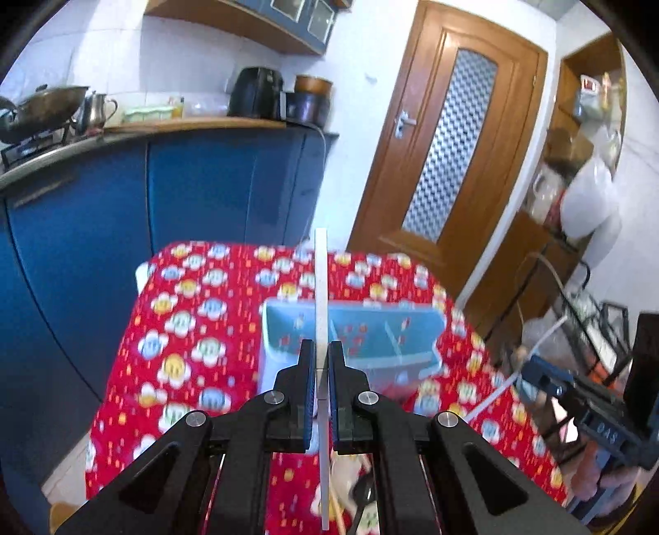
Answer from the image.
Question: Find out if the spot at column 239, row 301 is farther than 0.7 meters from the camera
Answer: No.

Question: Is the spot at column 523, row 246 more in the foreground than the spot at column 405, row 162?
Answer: Yes.

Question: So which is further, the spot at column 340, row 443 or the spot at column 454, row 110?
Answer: The spot at column 454, row 110, I'd say.

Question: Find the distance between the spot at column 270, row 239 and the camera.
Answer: 1.301 meters, roughly.

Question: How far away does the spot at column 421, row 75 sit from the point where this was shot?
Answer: Estimated at 1.016 meters.

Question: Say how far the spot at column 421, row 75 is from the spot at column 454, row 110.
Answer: 0.275 meters or so.

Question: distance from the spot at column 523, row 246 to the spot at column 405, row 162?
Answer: About 0.827 meters.

